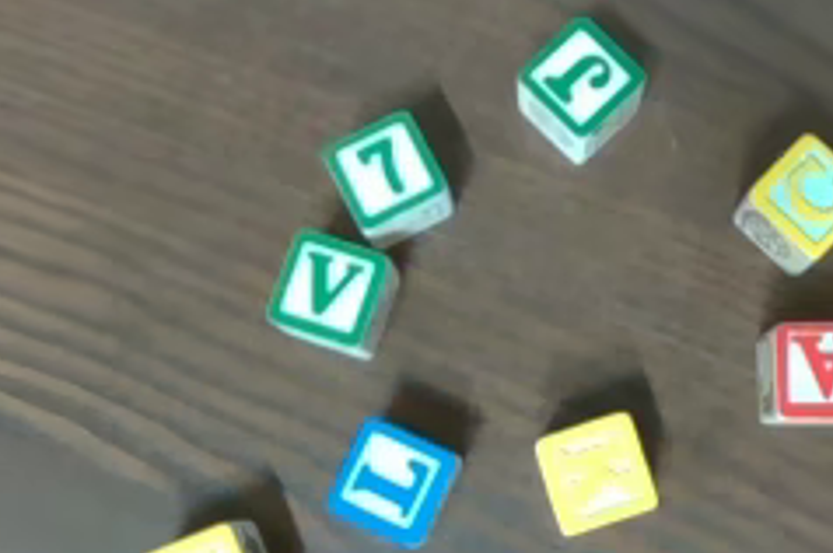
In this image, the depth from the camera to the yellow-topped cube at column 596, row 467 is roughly 13 inches.
